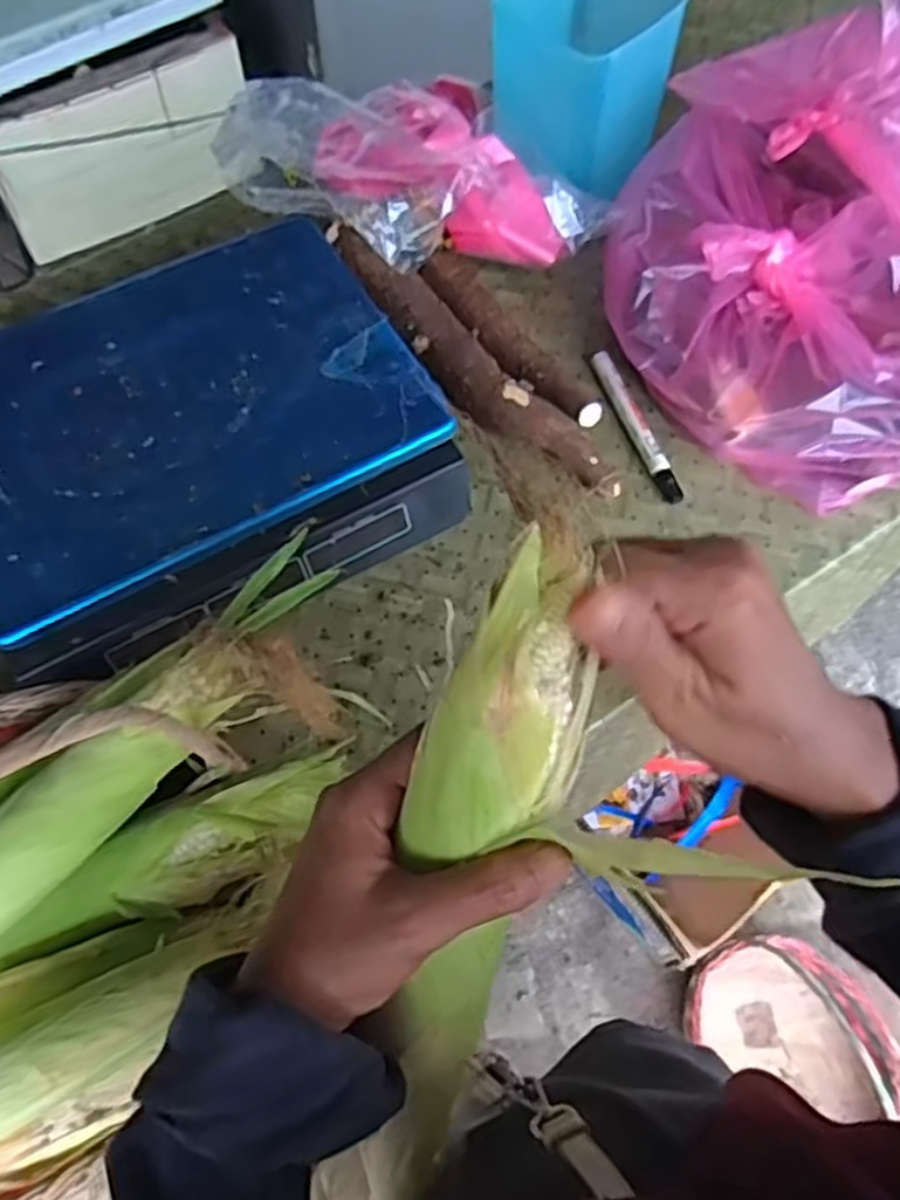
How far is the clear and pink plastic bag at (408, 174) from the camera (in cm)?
68.1
